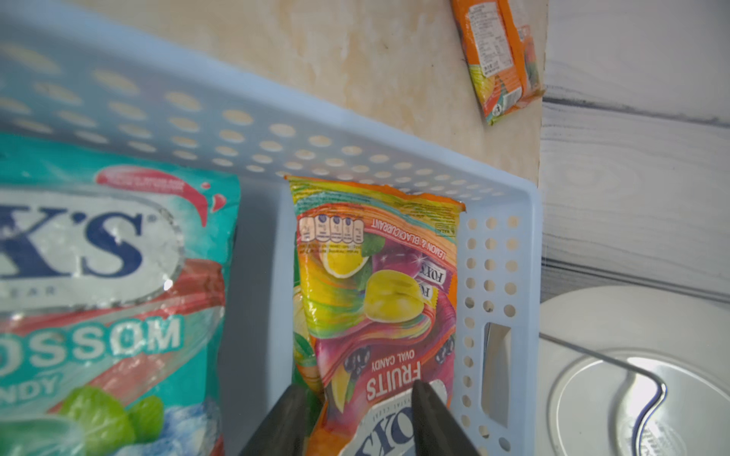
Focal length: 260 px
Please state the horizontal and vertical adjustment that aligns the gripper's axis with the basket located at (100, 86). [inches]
2.6 inches to the left, 3.6 inches up

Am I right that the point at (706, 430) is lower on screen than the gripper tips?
Yes

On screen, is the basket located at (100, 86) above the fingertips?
Yes

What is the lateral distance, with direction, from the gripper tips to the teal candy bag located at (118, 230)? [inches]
2.7 inches to the left

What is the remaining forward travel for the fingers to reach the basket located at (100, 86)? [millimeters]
Around 10 millimeters

